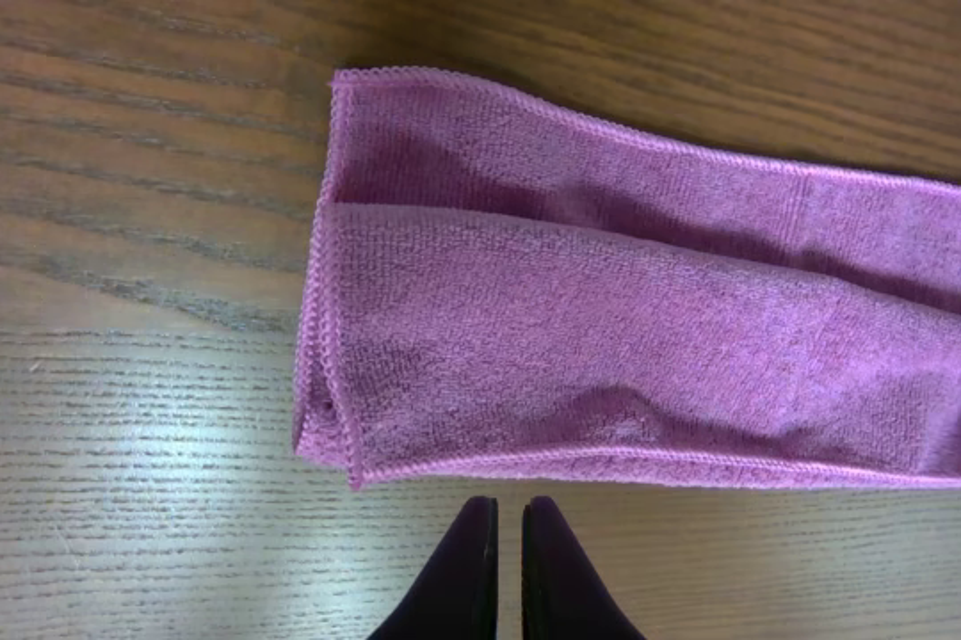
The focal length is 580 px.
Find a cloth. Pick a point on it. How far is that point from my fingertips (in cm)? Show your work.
Where the fingertips would meet: at (501, 525), depth ~ 9.5 cm
Cloth: at (621, 304), depth ~ 18.3 cm
Forward = object depth - fingertip depth = 18.3 - 9.5 = 8.8 cm
Right of the fingertips ~ 3.7 cm
Down from the fingertips ~ -3.9 cm
Total distance = sqrt(forward**2 + right**2 + down**2) = sqrt(8.8**2 + 3.7**2 + (-3.9)**2) = 10.3 cm
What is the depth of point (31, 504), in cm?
17.1
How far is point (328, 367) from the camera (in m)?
0.155
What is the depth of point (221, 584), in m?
0.194
